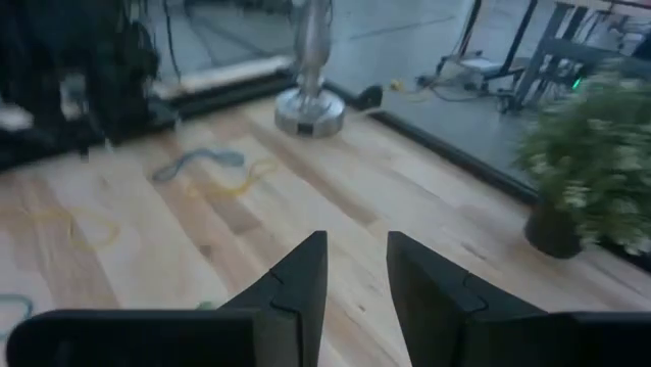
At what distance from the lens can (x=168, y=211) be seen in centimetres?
41.9

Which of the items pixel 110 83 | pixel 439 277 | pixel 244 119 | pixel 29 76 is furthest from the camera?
pixel 244 119

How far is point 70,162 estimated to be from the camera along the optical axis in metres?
0.479

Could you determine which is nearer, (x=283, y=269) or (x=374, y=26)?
(x=283, y=269)

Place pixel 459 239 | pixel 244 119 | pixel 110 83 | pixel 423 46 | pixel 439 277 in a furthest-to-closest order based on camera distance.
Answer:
pixel 423 46 > pixel 244 119 > pixel 459 239 > pixel 110 83 > pixel 439 277

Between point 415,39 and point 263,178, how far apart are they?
4.058 meters

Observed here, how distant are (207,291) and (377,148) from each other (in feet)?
1.162

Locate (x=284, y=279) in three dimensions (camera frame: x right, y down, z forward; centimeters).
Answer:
(-0.9, 2.1, 7.1)

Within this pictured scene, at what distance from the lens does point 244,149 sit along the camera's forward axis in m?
0.536

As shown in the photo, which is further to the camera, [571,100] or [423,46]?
[423,46]

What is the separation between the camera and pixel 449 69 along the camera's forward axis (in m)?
3.363

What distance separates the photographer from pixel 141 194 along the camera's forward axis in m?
0.438

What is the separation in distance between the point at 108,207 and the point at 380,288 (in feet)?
1.142

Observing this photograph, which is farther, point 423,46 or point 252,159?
point 423,46

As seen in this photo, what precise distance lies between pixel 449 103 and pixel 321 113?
250.5 centimetres

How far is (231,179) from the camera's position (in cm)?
47.6

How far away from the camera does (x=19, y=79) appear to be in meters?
0.298

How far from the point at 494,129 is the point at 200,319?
2.786m

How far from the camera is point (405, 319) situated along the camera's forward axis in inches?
3.48

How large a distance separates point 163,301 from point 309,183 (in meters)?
0.239

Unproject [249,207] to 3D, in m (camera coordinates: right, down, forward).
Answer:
(-0.100, 0.031, 0.436)

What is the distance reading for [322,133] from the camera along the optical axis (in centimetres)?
58.1

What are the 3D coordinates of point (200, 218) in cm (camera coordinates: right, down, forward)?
(-15.6, 4.3, 41.3)
